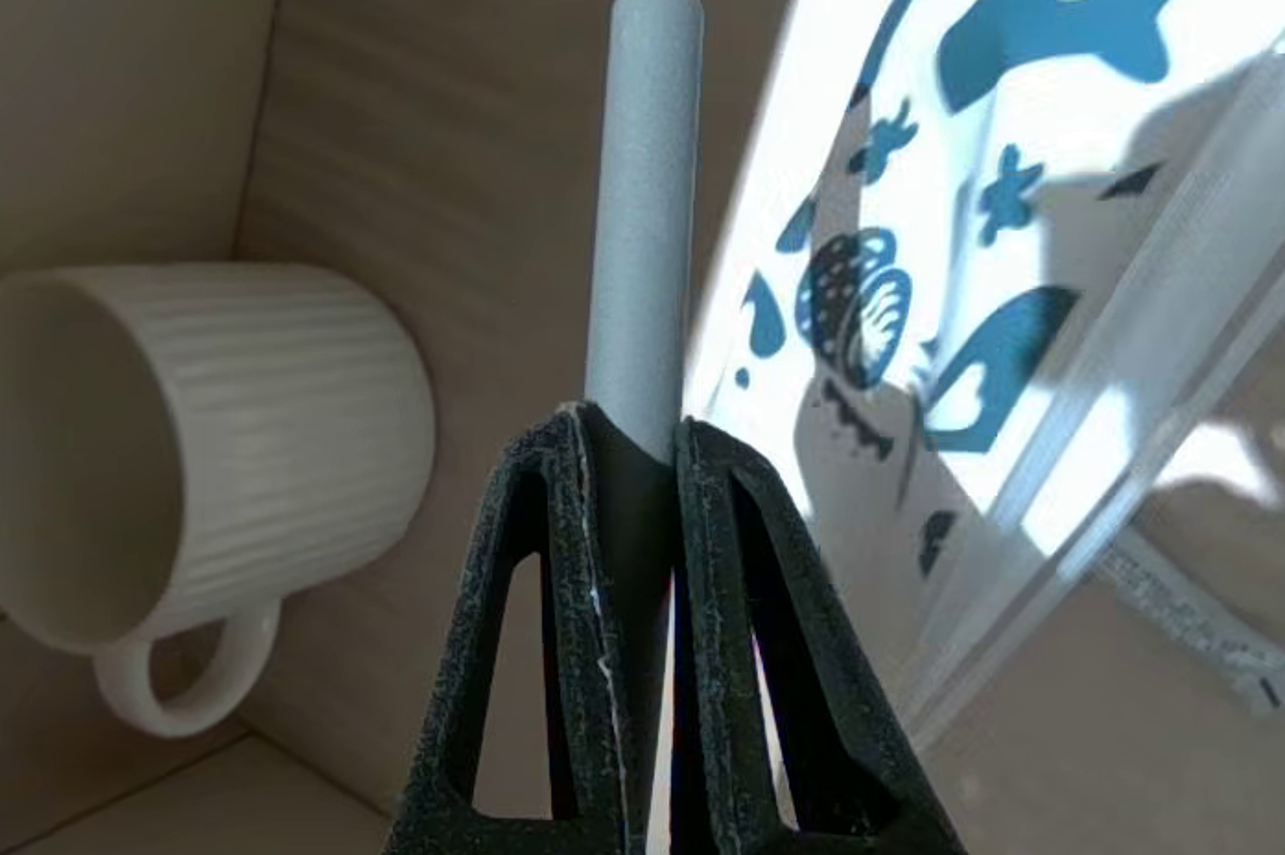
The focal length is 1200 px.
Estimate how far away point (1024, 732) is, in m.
0.266
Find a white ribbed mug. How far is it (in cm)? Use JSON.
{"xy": [185, 419], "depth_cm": 25.3}
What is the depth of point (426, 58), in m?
0.314
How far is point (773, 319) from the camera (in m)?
0.277
